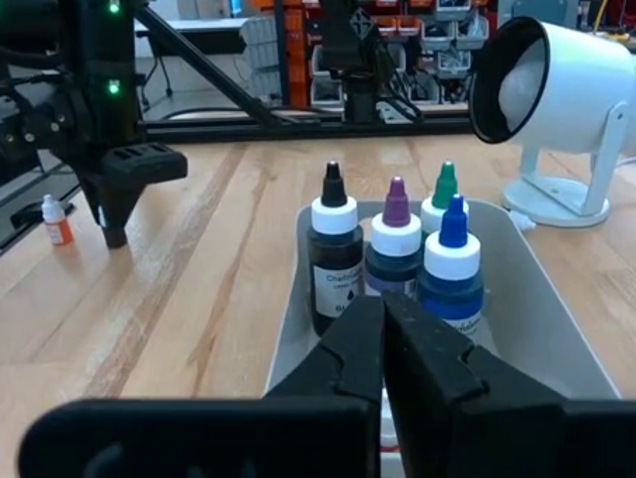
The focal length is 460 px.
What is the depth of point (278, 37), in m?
2.383
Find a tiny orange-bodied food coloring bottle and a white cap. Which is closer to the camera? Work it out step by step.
Tiny orange-bodied food coloring bottle: pixel (51, 208), depth ≈ 42.4 cm
White cap: pixel (336, 220), depth ≈ 26.5 cm
Depths: 26.5 < 42.4
Closer to the camera: white cap
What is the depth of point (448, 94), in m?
2.153
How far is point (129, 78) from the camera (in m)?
0.361
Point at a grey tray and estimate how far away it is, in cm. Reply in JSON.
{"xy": [532, 335], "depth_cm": 24.4}
